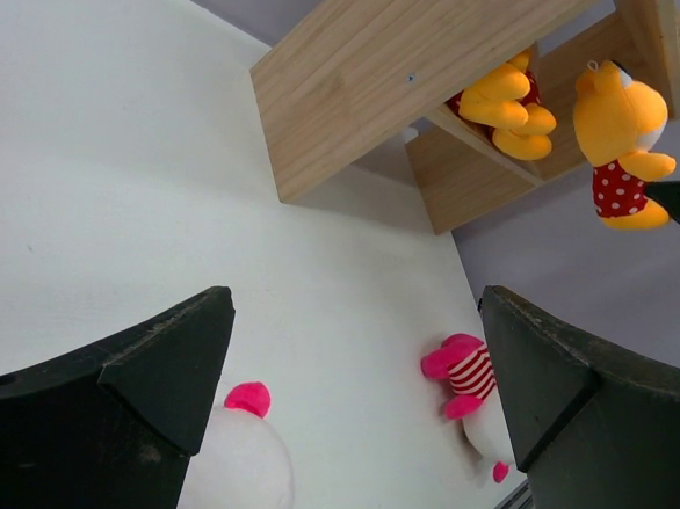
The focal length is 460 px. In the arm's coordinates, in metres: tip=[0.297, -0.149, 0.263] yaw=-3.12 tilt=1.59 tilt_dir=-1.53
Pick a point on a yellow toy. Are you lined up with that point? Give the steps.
Yellow toy: pixel (504, 103)
Where the gripper would land, going straight down: (53, 451)
Offset right in the image ≈ 0.198 m
Offset up in the image ≈ 0.335 m
Image right, in the arm's axes = (cos(yaw), sin(yaw)) = (cos(-3.12), sin(-3.12)) = (-1.000, -0.022)
Image up, in the arm's axes = (-sin(yaw), cos(yaw)) = (0.022, -1.000)
Move = offset right × image right + offset up × image up = 0.198 × (-1.000, -0.022) + 0.335 × (0.022, -1.000) = (-0.191, -0.339) m
Target = tip + move = (0.297, -0.149) + (-0.191, -0.339) = (0.106, -0.488) m
Distance to move = √((-0.191)² + (-0.339)²) = 0.389 m
Lined up (within 0.02 m)? 0.389 ≥ 0.02, so no
